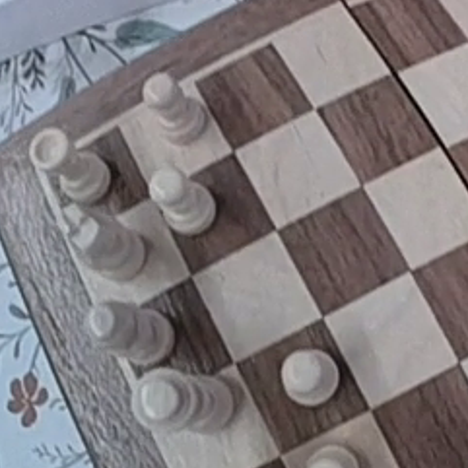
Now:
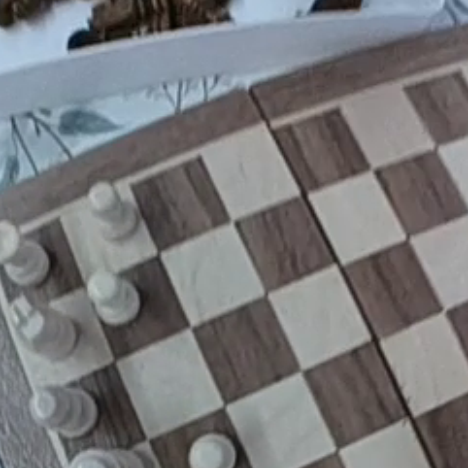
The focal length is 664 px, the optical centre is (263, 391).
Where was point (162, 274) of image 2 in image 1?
[238, 174]
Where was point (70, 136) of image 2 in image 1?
[128, 48]
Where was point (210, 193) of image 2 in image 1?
[286, 80]
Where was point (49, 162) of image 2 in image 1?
[105, 72]
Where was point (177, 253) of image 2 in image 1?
[254, 149]
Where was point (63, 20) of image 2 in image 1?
out of view
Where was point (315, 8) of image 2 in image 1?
out of view
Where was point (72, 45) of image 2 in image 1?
out of view
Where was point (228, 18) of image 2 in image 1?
out of view
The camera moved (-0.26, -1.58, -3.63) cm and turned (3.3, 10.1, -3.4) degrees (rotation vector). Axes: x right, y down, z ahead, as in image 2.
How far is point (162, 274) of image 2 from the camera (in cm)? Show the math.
In image 1: (238, 174)
Lens distortion: too large to triangulate
Estimated depth ≈ 23.7 cm
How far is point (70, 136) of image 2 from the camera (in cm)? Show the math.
In image 1: (128, 48)
Lens distortion: too large to triangulate
Estimated depth ≈ 26.9 cm
